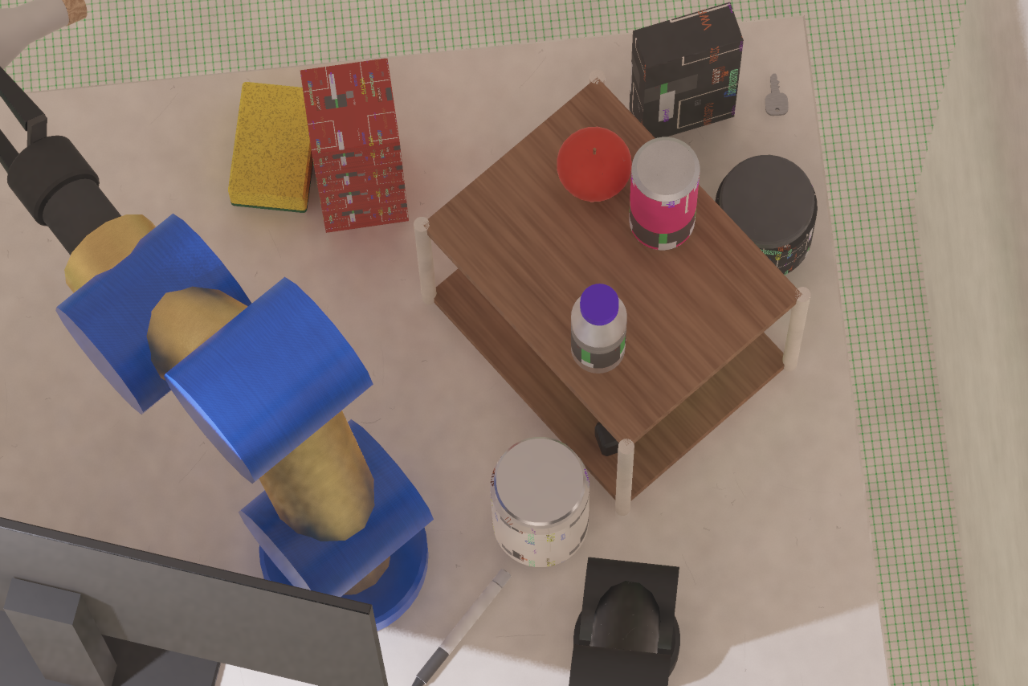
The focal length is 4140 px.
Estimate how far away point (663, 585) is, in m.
3.266
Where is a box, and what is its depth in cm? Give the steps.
Location: (355, 144)
Edges: (312, 151), (398, 139)
Apparent span = √((398 − 312)² + (151 − 139)²) = 87 px
Actual span ≈ 7.1 cm
Distance from the camera = focal length × actual span / apparent span = 4140 × 7.1 / 87 = 337.9 cm
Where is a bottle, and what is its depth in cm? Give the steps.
Location: (598, 329)
Edges: (571, 328), (626, 328)
Apparent span = 626 − 571 = 55 px
Actual span ≈ 4.2 cm
Distance from the camera = focal length × actual span / apparent span = 4140 × 4.2 / 55 = 316.1 cm
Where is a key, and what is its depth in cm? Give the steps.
Location: (776, 99)
Edges: (773, 74), (777, 115)
Apparent span = √((777 − 773)² + (115 − 74)²) = 41 px
Actual span ≈ 3.6 cm
Distance from the camera = focal length × actual span / apparent span = 4140 × 3.6 / 41 = 363.5 cm
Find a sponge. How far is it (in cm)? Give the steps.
Location: (271, 149)
Edges: (267, 209), (279, 85)
Apparent span = √((279 − 267)² + (209 − 85)²) = 125 px
Actual span ≈ 10.7 cm
Distance from the camera = focal length × actual span / apparent span = 4140 × 10.7 / 125 = 354.4 cm
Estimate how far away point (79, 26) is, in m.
4.252
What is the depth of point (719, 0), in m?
4.253
